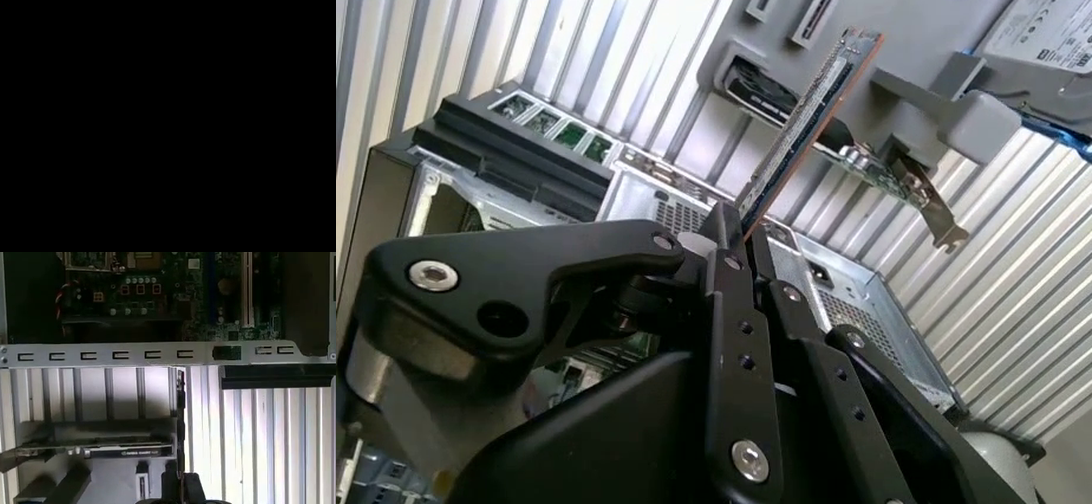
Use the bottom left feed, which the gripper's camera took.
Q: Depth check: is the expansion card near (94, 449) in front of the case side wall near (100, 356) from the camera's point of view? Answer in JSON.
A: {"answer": false}
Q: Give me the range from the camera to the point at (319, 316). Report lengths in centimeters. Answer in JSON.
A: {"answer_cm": 25.2}
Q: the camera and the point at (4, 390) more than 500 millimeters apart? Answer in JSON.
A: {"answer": false}
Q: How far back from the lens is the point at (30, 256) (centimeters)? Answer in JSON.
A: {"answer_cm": 27.6}
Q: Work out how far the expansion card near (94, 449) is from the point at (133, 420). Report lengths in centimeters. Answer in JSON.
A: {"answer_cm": 8.4}
